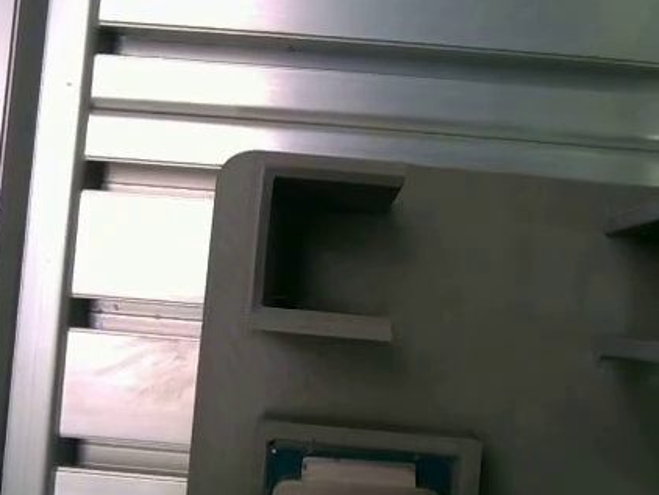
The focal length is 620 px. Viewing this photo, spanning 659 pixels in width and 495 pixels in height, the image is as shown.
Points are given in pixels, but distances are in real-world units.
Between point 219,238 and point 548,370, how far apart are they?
0.097 meters

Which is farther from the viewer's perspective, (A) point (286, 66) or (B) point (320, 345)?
(A) point (286, 66)

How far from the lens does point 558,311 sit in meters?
0.171

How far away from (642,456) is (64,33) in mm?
203

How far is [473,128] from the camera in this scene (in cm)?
18.2

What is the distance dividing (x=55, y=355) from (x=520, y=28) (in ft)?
0.538

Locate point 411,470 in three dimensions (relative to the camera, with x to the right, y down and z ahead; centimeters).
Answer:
(2.1, 5.6, 15.4)

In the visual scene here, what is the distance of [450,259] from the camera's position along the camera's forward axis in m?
0.172

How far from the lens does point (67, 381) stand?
0.173 metres

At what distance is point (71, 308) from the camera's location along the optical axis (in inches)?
6.97

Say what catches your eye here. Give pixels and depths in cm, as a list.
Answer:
- grey fixture (517, 305): 17.1 cm

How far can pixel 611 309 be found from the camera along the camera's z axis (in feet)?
0.560

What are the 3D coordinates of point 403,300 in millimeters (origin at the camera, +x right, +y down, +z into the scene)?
(20, 15, 170)

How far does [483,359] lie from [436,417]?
2.0cm

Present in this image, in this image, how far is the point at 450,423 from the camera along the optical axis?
0.167 meters

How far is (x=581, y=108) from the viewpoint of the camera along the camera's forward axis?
183 millimetres
